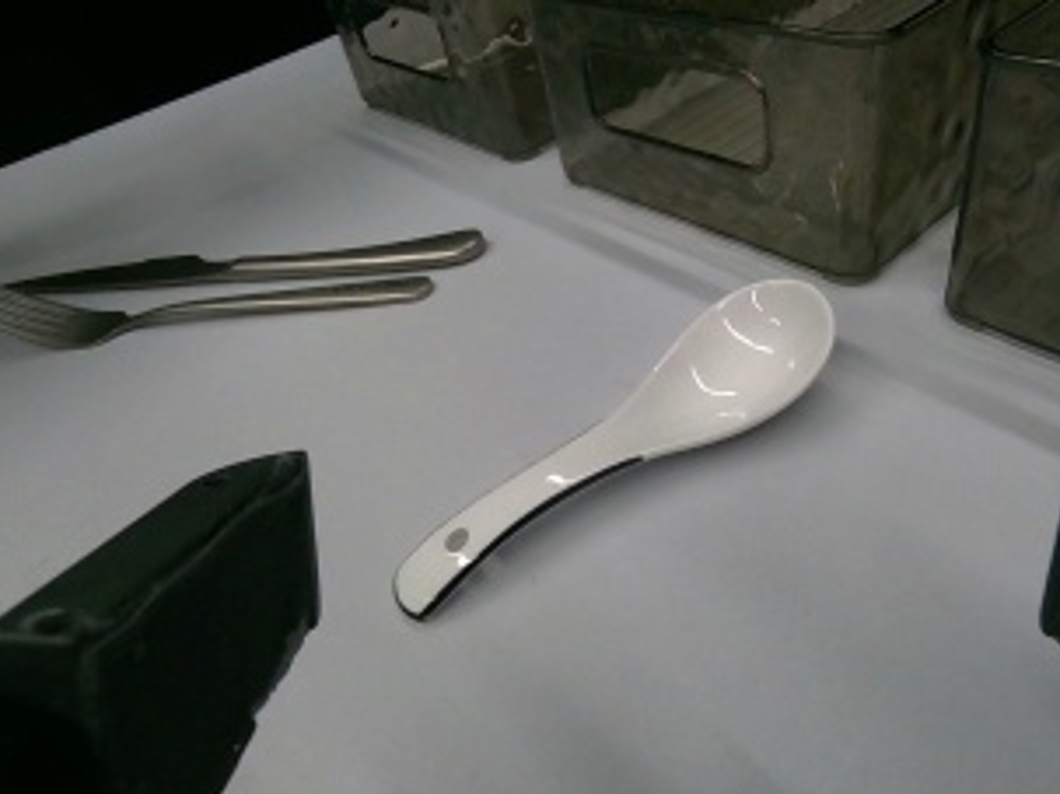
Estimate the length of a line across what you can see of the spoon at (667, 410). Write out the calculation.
True size ≈ 13.4 cm
Edges: (395, 592), (829, 303)
Size in the image = √((829 − 395)² + (592 − 303)²) = 521 px
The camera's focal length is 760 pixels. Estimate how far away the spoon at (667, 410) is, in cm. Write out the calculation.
Depth = focal length × true size ÷ size in the image = 760 × 13.4 ÷ 521 = 19.5 cm
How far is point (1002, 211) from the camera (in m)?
0.195
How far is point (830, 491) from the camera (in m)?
0.186
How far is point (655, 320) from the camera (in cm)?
24.6
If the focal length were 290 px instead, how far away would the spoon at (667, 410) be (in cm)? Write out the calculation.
Depth = focal length × true size ÷ size in the image = 290 × 13.4 ÷ 521 = 7.5 cm
